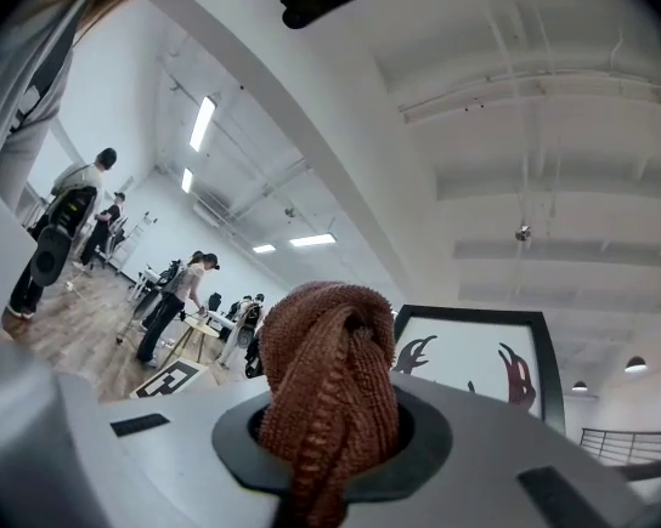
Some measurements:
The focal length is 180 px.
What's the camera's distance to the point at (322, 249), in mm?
5481mm

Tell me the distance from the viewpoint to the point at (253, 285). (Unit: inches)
280in

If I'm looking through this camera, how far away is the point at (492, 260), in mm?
2784mm

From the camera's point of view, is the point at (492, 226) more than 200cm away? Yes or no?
Yes

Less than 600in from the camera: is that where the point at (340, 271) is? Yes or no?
Yes

